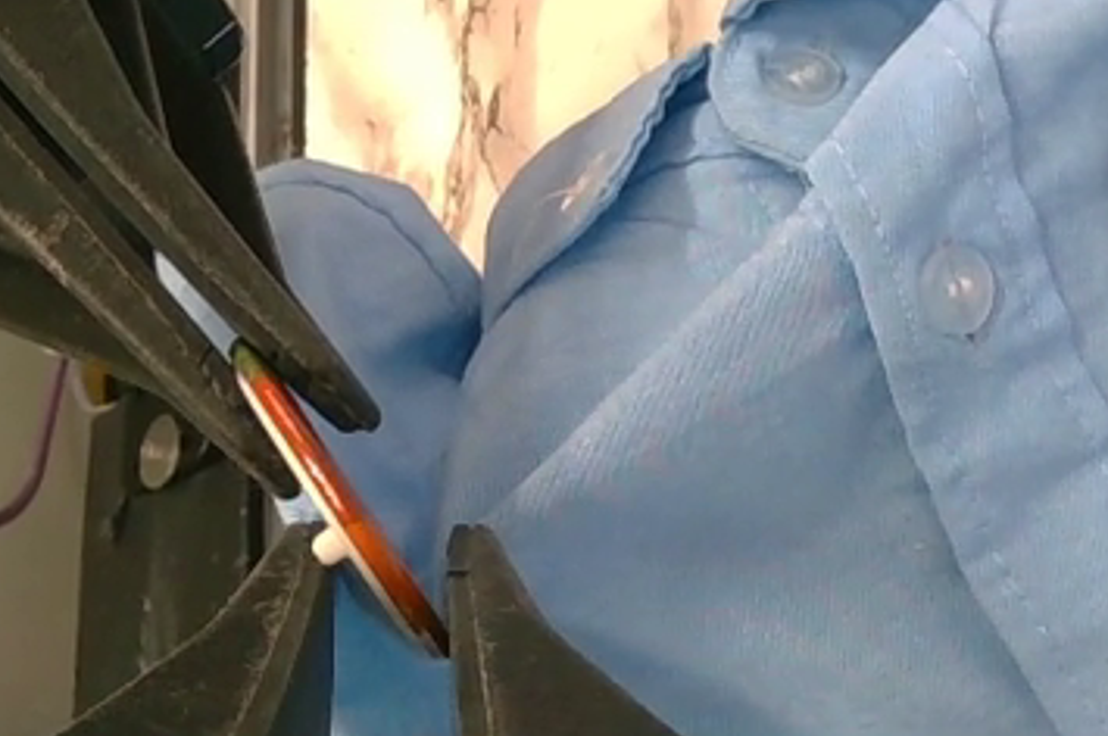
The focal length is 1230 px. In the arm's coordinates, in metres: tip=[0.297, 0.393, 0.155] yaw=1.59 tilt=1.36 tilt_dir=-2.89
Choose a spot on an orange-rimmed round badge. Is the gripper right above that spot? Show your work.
Orange-rimmed round badge: at (351, 537)
Where the gripper would land: (776, 630)
Offset right in the picture ≈ 0.010 m (measured in the arm's xy plane; from this camera angle, the point appears left of the landing spot)
Offset up in the picture ≈ -0.002 m
Picture right, in the arm's axes = (cos(yaw), sin(yaw)) = (cos(1.59), sin(1.59)) = (-0.019, 1.000)
Picture up, in the arm's axes = (-sin(yaw), cos(yaw)) = (-1.000, -0.019)
Move = offset right × picture right + offset up × picture up = 0.010 × (-0.019, 1.000) + (-0.002) × (-1.000, -0.019) = (0.002, 0.010) m
Goal = tip + move = (0.297, 0.393) + (0.002, 0.010) = (0.299, 0.403) m
Distance to move = √(0.002² + 0.010²) = 0.010 m
Lined up (within 0.02 m)? 0.010 < 0.02, so yes
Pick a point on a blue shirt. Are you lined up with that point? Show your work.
Blue shirt: at (844, 413)
Where the gripper would land: (776, 630)
Offset right in the picture ≈ 0.018 m
Offset up in the picture ≈ 0.034 m
Picture right, in the arm's axes = (cos(yaw), sin(yaw)) = (cos(1.59), sin(1.59)) = (-0.019, 1.000)
Picture up, in the arm's axes = (-sin(yaw), cos(yaw)) = (-1.000, -0.019)
Move = offset right × picture right + offset up × picture up = 0.018 × (-0.019, 1.000) + 0.034 × (-1.000, -0.019) = (-0.034, 0.017) m
Goal = tip + move = (0.297, 0.393) + (-0.034, 0.017) = (0.263, 0.410) m
Distance to move = √((-0.034)² + 0.017²) = 0.038 m
Lined up (within 0.02 m)? 0.038 ≥ 0.02, so no
